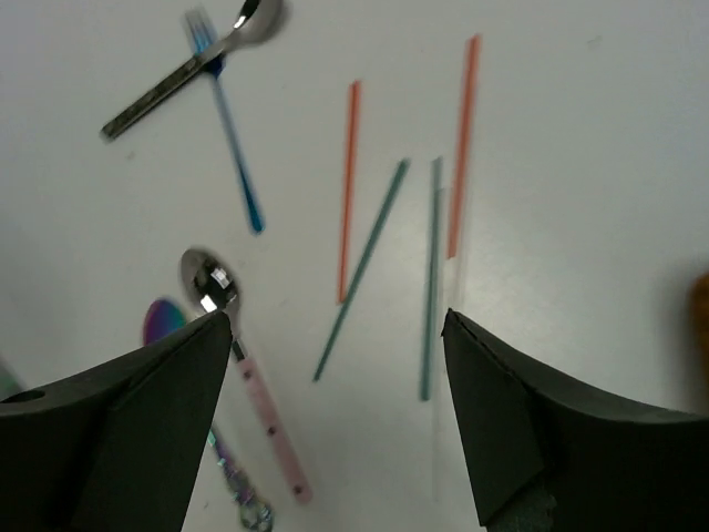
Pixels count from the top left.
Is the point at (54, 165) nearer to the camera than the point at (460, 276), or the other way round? the point at (460, 276)
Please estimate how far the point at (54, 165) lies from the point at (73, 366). 18.8 cm
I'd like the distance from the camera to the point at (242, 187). 37.1 cm
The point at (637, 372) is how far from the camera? 30.7 cm
